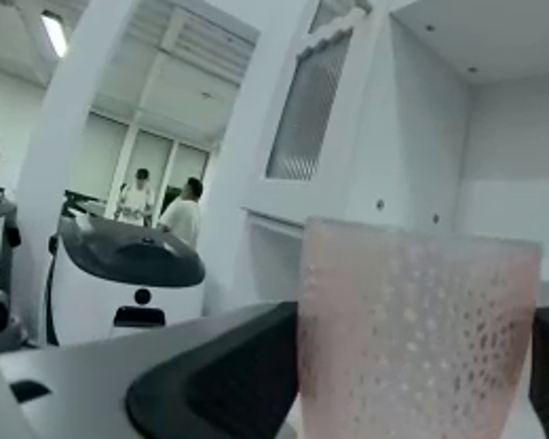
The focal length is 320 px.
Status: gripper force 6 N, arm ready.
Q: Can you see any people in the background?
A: Yes, there are people in the background on the left.
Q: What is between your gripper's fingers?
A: A pink dimpled cup
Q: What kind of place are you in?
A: An indoor room with white cabinets
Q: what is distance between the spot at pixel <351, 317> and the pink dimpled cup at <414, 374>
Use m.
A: 0.020 metres
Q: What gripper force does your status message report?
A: The reported gripper force is 6 N.
